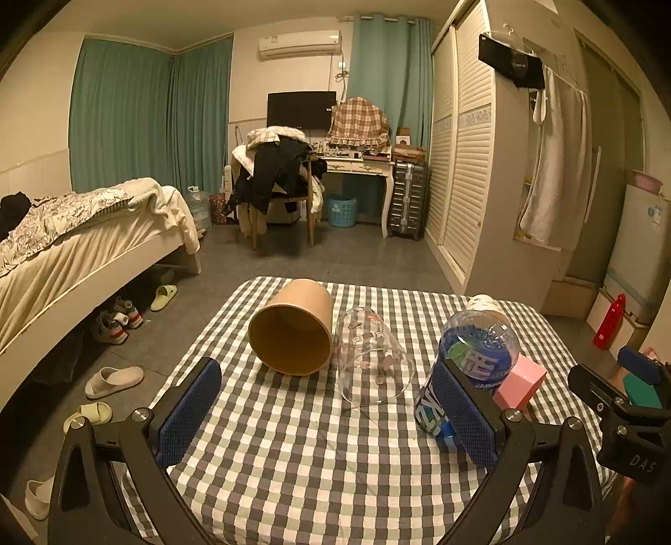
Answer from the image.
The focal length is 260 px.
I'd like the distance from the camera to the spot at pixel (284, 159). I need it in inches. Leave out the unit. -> 56.5
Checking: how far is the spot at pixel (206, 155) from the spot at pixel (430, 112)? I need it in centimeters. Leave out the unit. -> 269.2
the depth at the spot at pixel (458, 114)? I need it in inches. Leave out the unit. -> 55.9
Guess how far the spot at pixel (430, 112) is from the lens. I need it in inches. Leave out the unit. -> 80.0
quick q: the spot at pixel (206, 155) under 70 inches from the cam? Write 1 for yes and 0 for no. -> 0
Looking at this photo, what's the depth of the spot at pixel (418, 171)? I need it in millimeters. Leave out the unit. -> 2038
